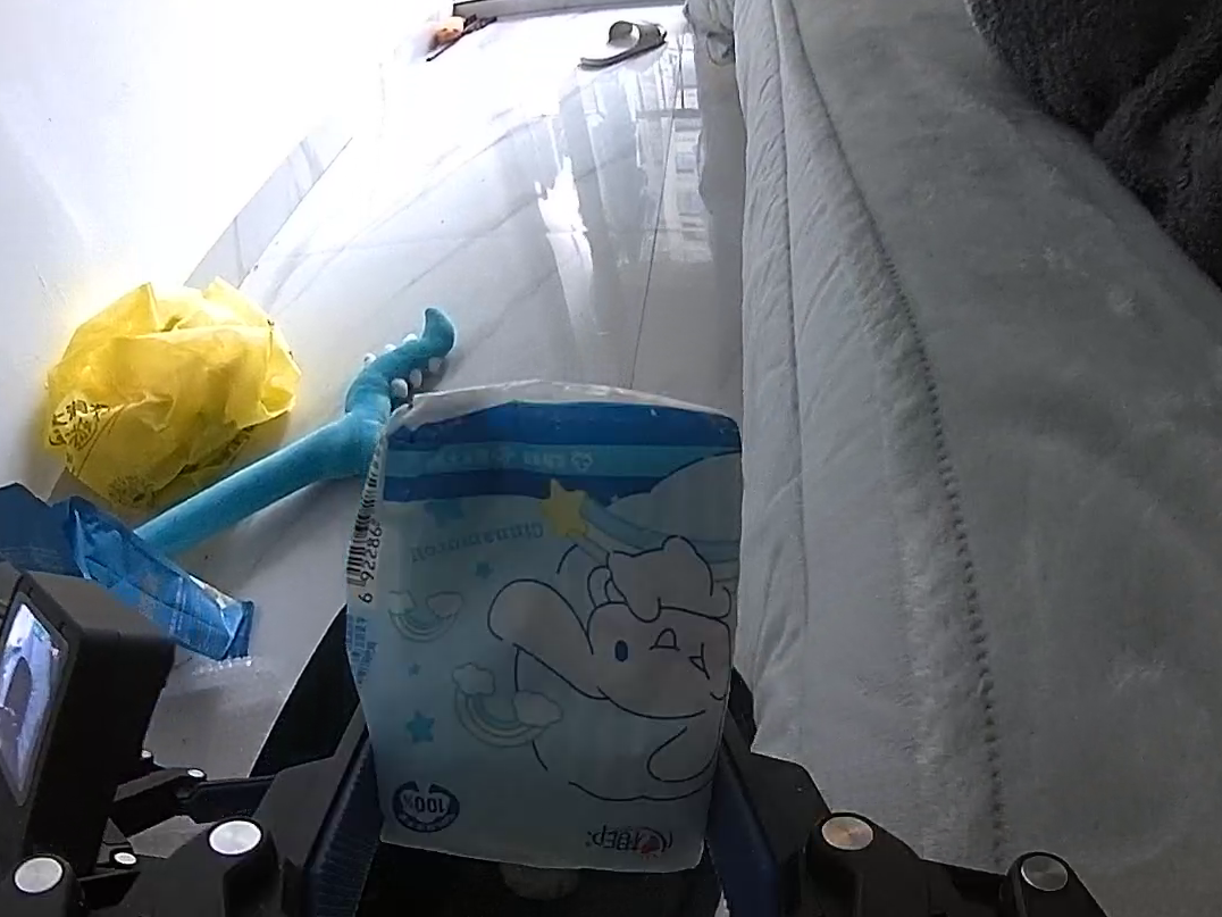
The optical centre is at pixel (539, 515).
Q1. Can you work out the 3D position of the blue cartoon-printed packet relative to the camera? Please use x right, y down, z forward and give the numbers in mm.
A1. 2, 14, 95

